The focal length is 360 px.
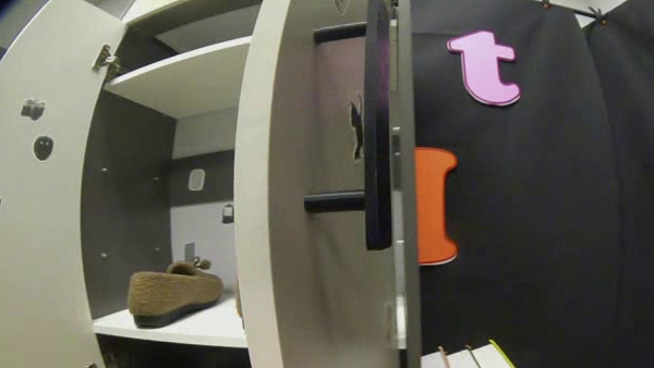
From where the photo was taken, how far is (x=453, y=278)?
761mm

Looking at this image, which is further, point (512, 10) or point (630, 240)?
point (512, 10)

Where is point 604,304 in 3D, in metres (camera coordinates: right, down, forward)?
(0.700, 0.315, 0.622)

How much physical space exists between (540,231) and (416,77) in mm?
557

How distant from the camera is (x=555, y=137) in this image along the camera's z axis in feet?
2.512

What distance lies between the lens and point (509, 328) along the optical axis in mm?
692

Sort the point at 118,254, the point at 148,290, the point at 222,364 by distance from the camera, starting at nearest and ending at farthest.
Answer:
the point at 148,290 < the point at 118,254 < the point at 222,364

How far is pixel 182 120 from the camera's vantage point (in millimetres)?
777

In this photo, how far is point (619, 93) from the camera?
2.332ft

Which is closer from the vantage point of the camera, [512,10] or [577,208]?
[577,208]

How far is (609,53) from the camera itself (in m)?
0.741

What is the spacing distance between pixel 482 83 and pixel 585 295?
0.700 meters

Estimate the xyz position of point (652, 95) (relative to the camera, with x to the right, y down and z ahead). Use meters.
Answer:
(0.802, -0.350, 0.596)

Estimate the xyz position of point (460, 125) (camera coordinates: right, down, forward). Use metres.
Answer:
(0.326, -0.181, 0.832)

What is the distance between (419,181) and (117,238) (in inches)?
26.47

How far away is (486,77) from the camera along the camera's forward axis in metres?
0.850

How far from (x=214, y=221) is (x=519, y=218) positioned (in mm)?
709

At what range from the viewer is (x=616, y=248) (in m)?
0.647

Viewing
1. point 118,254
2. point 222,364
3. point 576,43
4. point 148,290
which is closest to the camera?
point 148,290

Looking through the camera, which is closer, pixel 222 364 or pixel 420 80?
pixel 222 364

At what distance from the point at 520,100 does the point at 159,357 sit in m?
1.109

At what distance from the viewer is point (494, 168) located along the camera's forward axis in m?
0.792

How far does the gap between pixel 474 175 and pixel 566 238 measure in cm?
29.7
